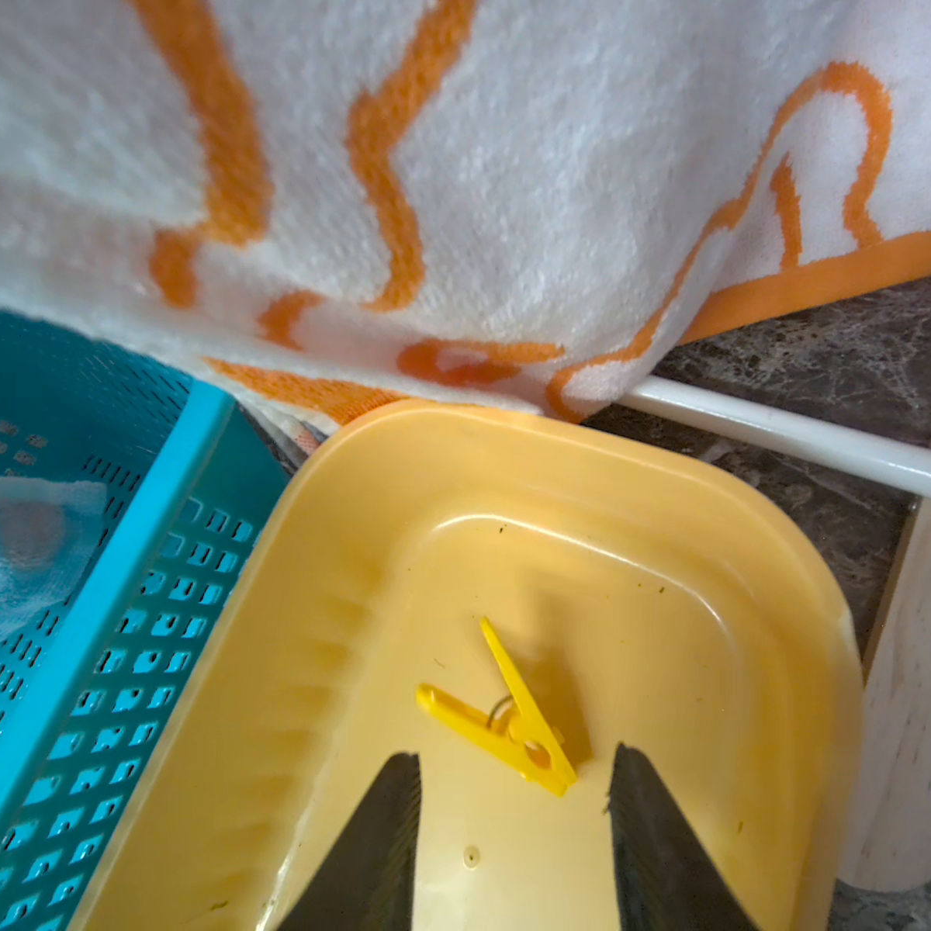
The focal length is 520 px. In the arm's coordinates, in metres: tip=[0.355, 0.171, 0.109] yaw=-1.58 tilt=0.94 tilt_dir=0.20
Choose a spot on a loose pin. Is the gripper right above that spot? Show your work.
Loose pin: pixel (523, 727)
Going straight down, the gripper lands at: (580, 765)
Gap right in the picture ≈ -0.017 m
Gap up in the picture ≈ 0.011 m
Picture right, in the arm's axes = (cos(yaw), sin(yaw)) = (cos(-1.58), sin(-1.58)) = (-0.009, -1.000)
Picture up, in the arm's axes = (-sin(yaw), cos(yaw)) = (1.000, -0.009)
Move = gap right · picture right + gap up · picture up = -0.017 · (-0.009, -1.000) + 0.011 · (1.000, -0.009) = (0.011, 0.017) m
New position = tip + move = (0.355, 0.171) + (0.011, 0.017) = (0.366, 0.188) m
Distance to move = √(0.011² + 0.017²) = 0.02025 m
Lined up (within 0.02 m)? 0.02025 ≥ 0.02, so no
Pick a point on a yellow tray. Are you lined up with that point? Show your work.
Yellow tray: pixel (573, 440)
Going straight down, the gripper lands at: (580, 765)
Gap right in the picture ≈ 0.011 m
Gap up in the picture ≈ 0.078 m
Picture right, in the arm's axes = (cos(yaw), sin(yaw)) = (cos(-1.58), sin(-1.58)) = (-0.009, -1.000)
Picture up, in the arm's axes = (-sin(yaw), cos(yaw)) = (1.000, -0.009)
Move = gap right · picture right + gap up · picture up = 0.011 · (-0.009, -1.000) + 0.078 · (1.000, -0.009) = (0.078, -0.012) m
New position = tip + move = (0.355, 0.171) + (0.078, -0.012) = (0.433, 0.159) m
Distance to move = √(0.078² + (-0.012)²) = 0.079 m
Lined up (within 0.02 m)? 0.079 ≥ 0.02, so no
